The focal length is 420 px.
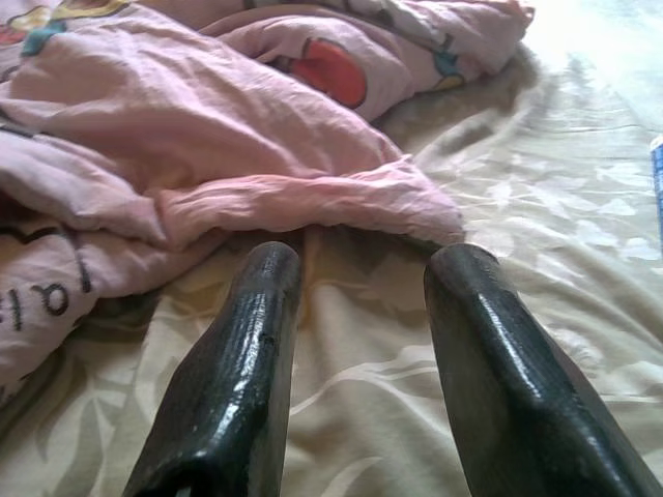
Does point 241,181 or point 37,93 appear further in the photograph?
point 37,93

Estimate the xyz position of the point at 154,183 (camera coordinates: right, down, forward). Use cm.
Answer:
(-10.4, -3.8, 24.3)

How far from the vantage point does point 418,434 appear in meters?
0.179

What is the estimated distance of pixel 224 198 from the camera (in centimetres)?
22.5

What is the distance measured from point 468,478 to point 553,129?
0.371 metres

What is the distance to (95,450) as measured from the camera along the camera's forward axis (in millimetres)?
177

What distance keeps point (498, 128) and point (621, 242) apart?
0.470 feet

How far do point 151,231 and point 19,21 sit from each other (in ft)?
1.238

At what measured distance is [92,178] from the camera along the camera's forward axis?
216 millimetres

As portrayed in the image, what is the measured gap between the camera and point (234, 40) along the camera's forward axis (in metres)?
0.312

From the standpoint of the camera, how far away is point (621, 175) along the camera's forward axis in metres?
0.328

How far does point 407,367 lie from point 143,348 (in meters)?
0.132

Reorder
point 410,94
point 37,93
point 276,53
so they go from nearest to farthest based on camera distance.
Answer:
point 37,93, point 276,53, point 410,94

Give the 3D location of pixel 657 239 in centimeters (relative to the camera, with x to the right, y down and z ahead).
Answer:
(22.0, -0.7, 27.8)

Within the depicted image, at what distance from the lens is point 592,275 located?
253 millimetres

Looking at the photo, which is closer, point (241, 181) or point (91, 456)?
point (91, 456)

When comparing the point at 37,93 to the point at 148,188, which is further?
the point at 37,93

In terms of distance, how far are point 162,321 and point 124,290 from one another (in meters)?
0.024

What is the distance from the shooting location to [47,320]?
0.590ft

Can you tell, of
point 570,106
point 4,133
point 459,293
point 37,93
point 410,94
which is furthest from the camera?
point 570,106

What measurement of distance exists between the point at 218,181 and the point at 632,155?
0.341 meters

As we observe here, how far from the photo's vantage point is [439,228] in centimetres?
23.7

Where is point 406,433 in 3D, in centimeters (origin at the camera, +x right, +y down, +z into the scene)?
(3.2, 7.9, 17.8)
